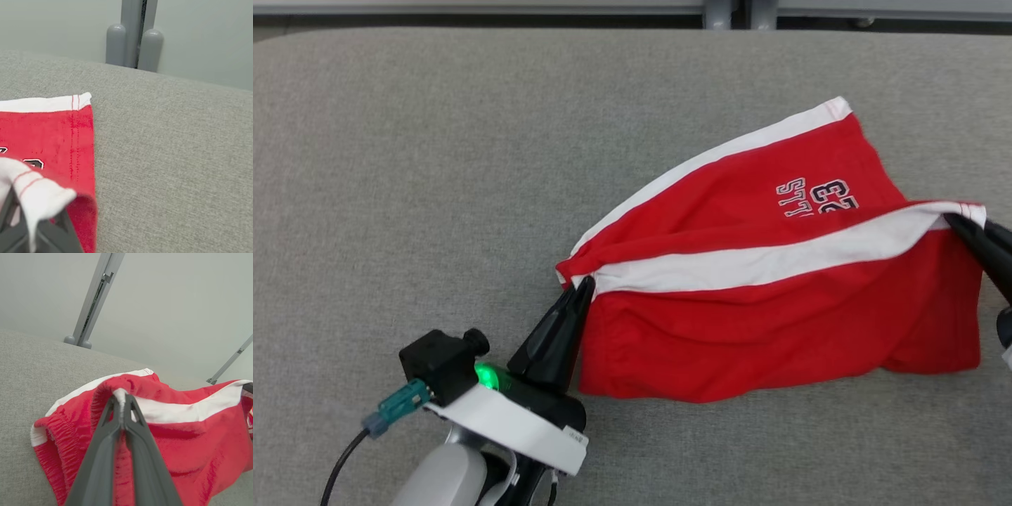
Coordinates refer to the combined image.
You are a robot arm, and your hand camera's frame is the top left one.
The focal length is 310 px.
estimated depth of the spot at pixel (x=142, y=18) (centimeters): 66.3
distance the spot at pixel (x=40, y=51) to the spot at pixel (x=196, y=188) (centimeters): 63.1
proximity winner the spot at pixel (x=40, y=51) vs the spot at pixel (x=224, y=12): spot at pixel (x=224, y=12)
nearest to cam (the spot at pixel (x=128, y=94)|the spot at pixel (x=39, y=130)): spot at pixel (x=39, y=130)
depth at the spot at pixel (x=196, y=188) (centimeters): 23.1
